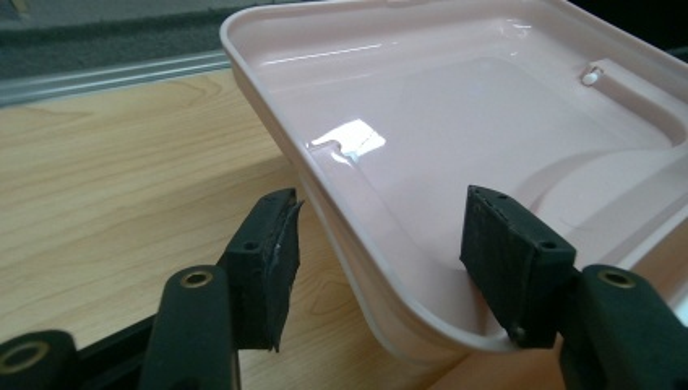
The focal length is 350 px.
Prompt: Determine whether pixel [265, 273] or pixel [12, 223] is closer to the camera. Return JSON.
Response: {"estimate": "pixel [265, 273]"}

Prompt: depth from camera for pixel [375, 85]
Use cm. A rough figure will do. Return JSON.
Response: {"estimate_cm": 18}

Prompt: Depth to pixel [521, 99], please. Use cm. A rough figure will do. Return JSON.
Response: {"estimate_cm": 19}

